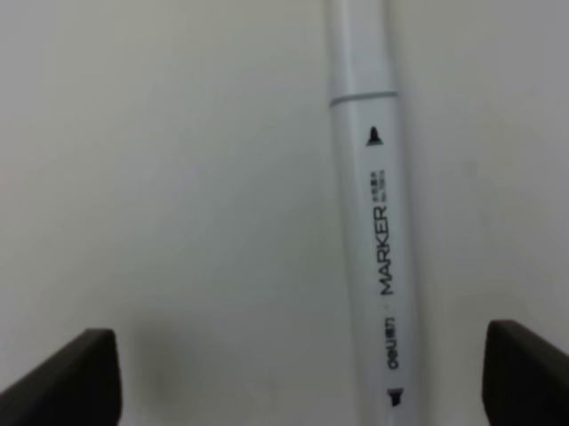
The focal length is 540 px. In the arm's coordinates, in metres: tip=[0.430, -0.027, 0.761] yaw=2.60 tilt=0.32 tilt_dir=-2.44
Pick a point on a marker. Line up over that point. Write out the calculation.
Marker: pixel (372, 213)
Going straight down, the gripper lands at: (282, 315)
Error right in the picture ≈ 0.020 m
Error up in the picture ≈ 0.029 m
Picture right, in the arm's axes = (cos(yaw), sin(yaw)) = (cos(2.60), sin(2.60)) = (-0.857, 0.516)
Picture up, in the arm's axes = (-sin(yaw), cos(yaw)) = (-0.516, -0.857)
Move = error right × picture right + error up × picture up = 0.020 × (-0.857, 0.516) + 0.029 × (-0.516, -0.857) = (-0.032, -0.015) m
Target = tip + move = (0.430, -0.027) + (-0.032, -0.015) = (0.398, -0.042) m
Length of the move = √((-0.032)² + (-0.015)²) = 0.035 m
Lined up already (within 0.02 m)? 0.035 ≥ 0.02, so no
